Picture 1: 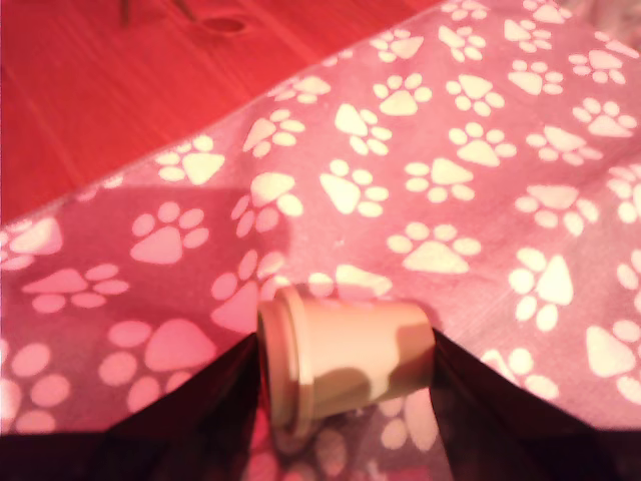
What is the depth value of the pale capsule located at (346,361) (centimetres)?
10.3 centimeters
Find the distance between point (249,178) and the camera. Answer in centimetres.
20.6 centimeters
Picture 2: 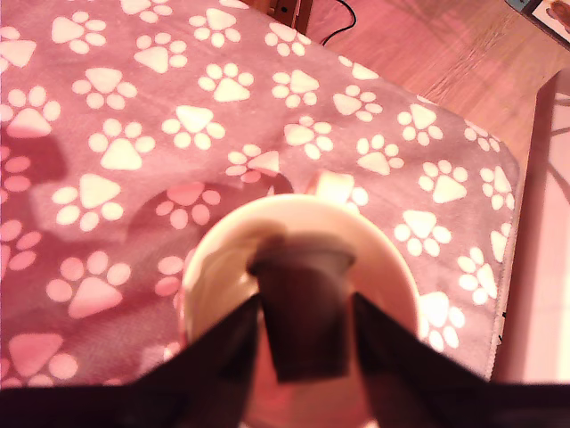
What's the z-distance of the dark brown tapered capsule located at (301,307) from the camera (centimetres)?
11.1 centimeters
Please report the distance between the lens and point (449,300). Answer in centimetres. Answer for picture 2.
23.0 centimeters
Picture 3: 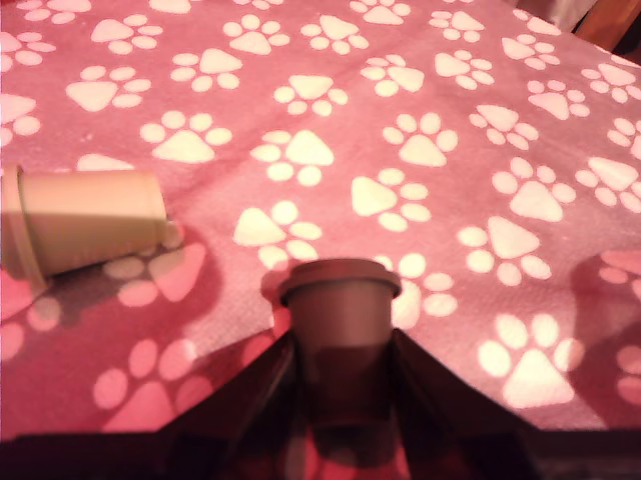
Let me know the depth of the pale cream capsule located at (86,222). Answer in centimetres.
12.8 centimeters
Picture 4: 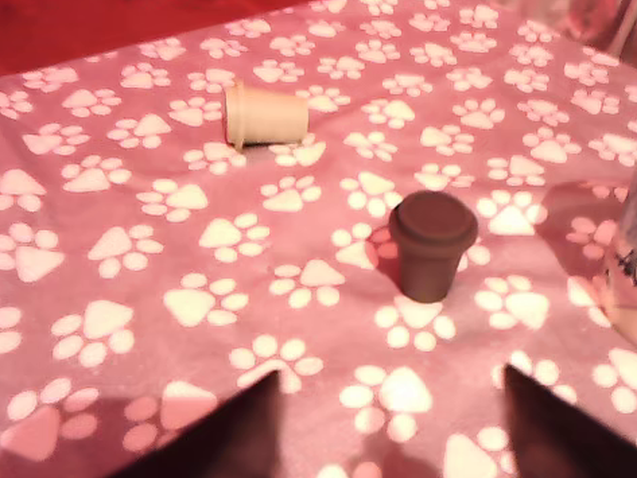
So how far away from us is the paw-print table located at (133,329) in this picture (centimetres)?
24.5 centimeters
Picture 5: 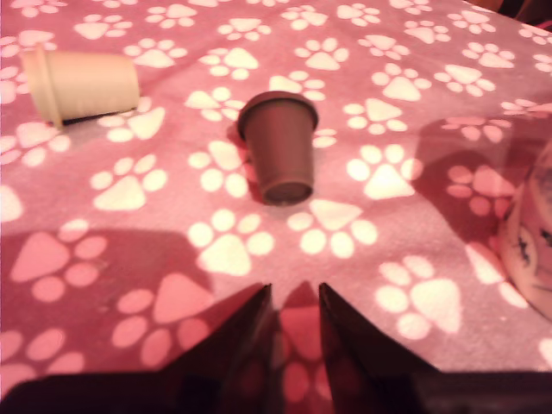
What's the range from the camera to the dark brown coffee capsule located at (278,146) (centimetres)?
15.1 centimeters
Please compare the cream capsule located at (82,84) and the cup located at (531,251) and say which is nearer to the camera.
the cup
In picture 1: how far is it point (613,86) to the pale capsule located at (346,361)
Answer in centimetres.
25.8 centimeters
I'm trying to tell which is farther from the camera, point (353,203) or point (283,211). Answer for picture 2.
point (353,203)
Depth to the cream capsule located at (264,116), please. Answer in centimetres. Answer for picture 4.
32.9 centimeters
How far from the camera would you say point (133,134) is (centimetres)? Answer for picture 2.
22.5 centimeters
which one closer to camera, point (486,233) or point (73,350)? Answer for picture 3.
point (73,350)
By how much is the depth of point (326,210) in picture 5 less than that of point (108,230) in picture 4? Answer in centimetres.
12.5 centimeters
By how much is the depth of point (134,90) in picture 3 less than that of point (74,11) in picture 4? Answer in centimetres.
28.3 centimeters
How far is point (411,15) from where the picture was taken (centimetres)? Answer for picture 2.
136.5 centimeters
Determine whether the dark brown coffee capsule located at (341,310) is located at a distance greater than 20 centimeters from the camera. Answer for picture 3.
no
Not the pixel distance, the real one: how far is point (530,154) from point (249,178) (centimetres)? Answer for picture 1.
14.0 centimeters
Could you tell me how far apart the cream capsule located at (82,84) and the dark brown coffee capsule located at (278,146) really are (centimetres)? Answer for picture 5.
9.2 centimeters
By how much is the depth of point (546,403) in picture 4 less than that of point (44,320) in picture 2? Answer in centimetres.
7.6 centimeters
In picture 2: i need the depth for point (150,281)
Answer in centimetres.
19.7 centimeters
